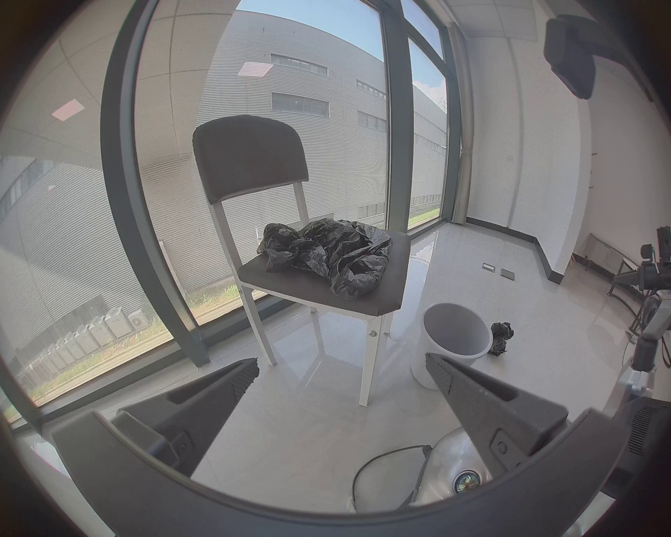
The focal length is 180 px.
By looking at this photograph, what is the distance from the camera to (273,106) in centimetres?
59.6

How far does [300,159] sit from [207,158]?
13.51 inches

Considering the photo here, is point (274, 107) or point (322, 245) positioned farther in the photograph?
point (274, 107)

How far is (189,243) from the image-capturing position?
0.577 meters

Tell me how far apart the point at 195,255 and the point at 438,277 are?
1331 millimetres

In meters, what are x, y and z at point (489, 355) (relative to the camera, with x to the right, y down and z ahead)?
(0.657, 0.367, 0.572)

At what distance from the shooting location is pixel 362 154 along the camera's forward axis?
40.59 inches

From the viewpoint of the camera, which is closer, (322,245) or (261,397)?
(322,245)

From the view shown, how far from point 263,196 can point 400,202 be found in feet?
3.239

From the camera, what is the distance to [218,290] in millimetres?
718

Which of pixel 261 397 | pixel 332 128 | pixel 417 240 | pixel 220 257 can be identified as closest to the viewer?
pixel 261 397

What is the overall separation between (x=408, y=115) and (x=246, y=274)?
137.3 cm

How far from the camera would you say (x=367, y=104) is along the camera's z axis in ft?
2.956

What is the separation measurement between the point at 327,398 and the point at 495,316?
920 mm

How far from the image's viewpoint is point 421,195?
1726 millimetres

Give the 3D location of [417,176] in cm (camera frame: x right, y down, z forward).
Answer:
(80.1, -89.7, 154.4)

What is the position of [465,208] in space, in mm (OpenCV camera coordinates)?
(1791, -833, 2076)

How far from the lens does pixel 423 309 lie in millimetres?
854

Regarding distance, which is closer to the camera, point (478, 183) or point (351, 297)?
point (351, 297)

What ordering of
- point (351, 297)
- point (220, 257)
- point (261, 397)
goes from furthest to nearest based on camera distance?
1. point (220, 257)
2. point (261, 397)
3. point (351, 297)

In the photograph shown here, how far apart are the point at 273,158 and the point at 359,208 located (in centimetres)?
78.9

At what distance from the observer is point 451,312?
0.549m

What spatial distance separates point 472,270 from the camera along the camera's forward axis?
1.154 metres
